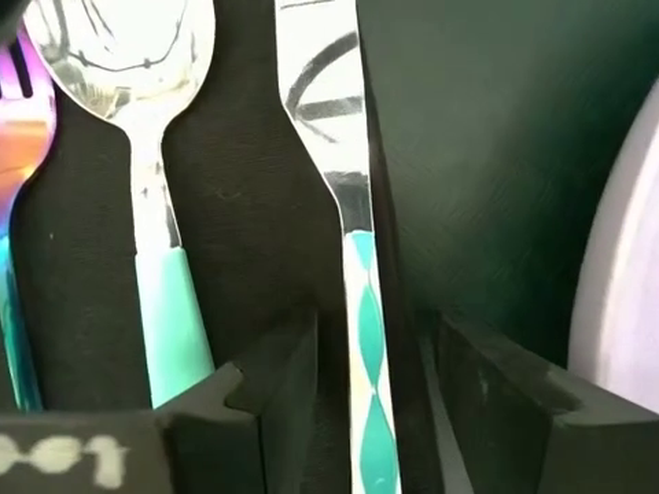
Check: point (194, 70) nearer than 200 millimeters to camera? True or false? True.
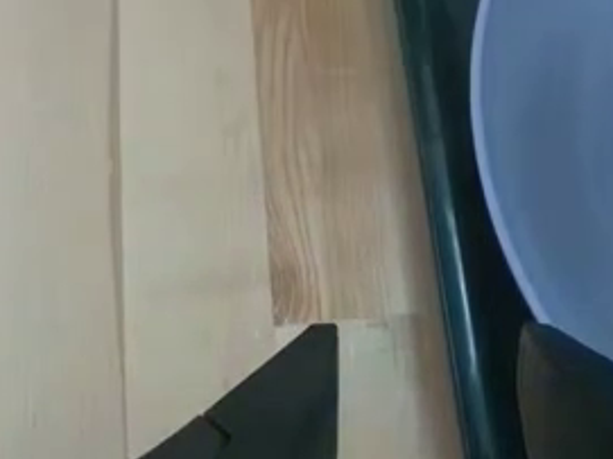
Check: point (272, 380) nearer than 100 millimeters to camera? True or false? True.
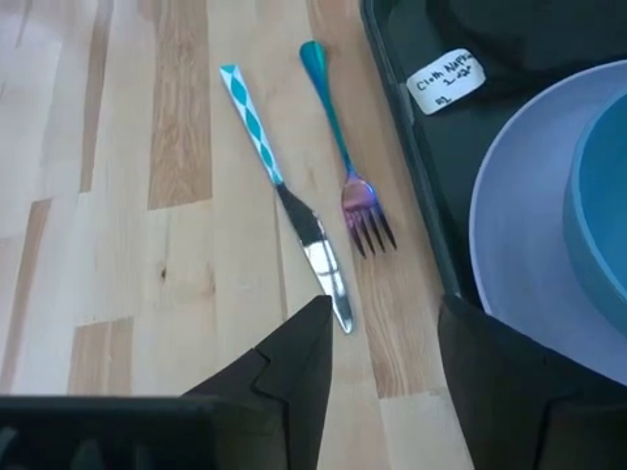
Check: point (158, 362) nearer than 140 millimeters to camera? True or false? False.
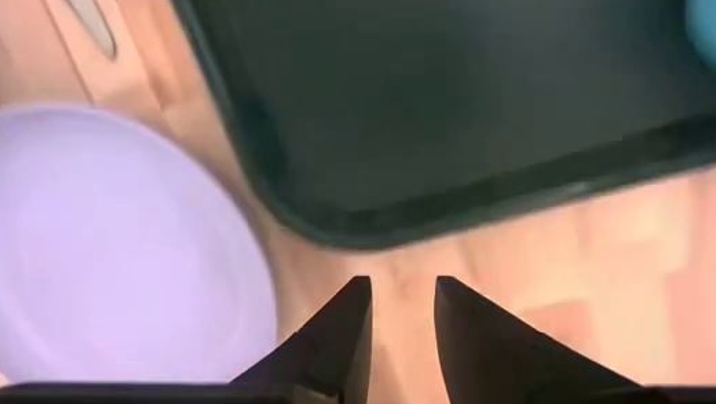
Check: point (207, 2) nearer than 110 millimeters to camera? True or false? False.
